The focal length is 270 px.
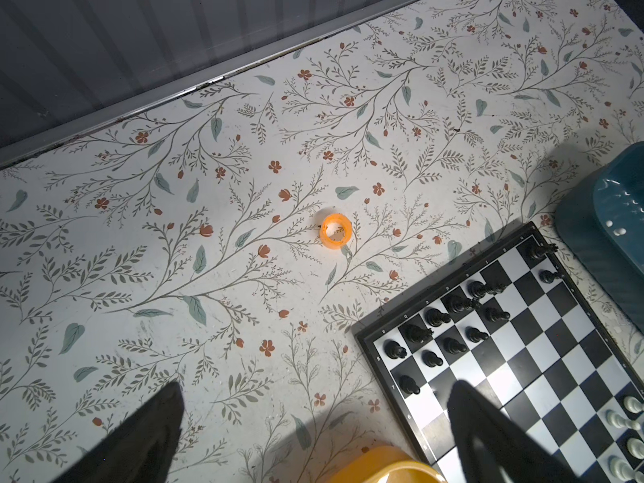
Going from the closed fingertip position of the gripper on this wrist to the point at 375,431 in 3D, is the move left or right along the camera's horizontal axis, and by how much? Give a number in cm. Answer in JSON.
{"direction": "right", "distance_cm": 6.2}

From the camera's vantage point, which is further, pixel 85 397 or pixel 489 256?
pixel 489 256

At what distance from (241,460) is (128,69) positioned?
1.522ft

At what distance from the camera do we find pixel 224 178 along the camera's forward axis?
1.140ft

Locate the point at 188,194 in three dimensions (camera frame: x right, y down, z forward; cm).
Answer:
(-16.8, -5.5, 33.7)

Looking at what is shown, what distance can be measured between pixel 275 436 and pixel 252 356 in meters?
0.080

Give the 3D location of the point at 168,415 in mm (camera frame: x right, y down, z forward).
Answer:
(-49, 51, 84)

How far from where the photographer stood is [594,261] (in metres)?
0.358

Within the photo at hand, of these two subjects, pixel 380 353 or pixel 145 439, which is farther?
pixel 380 353

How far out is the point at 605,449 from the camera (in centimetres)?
31.2

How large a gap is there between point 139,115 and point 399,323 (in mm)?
412

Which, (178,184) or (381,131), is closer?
(178,184)

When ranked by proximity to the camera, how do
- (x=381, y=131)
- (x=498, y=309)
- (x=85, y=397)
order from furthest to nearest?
(x=381, y=131)
(x=498, y=309)
(x=85, y=397)

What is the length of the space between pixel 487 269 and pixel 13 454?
54.0 centimetres

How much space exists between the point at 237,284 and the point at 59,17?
31.6cm

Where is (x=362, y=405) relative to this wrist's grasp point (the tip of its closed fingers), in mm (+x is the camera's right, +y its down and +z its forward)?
(48, 122, 213)

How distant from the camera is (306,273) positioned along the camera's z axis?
13.11 inches

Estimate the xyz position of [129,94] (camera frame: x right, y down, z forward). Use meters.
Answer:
(-0.274, -0.195, 0.379)

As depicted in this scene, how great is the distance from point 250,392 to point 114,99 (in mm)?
409

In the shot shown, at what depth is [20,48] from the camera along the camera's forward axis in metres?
0.275

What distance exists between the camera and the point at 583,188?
35.5cm

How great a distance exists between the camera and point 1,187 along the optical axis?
0.310 meters

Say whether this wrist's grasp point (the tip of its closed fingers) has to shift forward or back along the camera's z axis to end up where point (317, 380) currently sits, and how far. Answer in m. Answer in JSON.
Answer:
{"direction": "forward", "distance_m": 0.213}

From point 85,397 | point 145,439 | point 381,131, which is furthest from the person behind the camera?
point 381,131

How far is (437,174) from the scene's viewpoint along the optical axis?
388 millimetres

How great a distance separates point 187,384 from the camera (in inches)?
11.40

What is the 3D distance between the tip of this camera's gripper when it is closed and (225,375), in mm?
243
